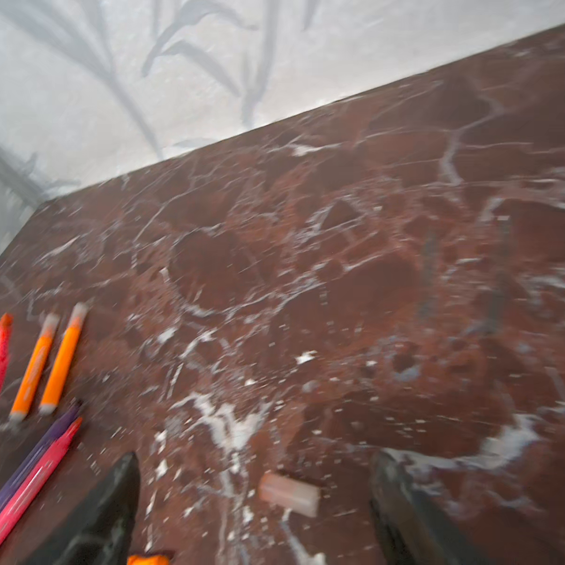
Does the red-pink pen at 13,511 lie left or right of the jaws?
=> left
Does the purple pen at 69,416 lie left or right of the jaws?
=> left
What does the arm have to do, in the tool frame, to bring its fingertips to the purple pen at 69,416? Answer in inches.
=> 7.0 to the left, 6.5 down and 6.6 forward
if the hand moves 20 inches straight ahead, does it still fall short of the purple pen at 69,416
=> No.
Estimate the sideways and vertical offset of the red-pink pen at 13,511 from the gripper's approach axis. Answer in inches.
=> 8.1 to the left and 8.0 down
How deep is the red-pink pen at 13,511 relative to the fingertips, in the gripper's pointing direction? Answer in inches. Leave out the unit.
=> 4.1
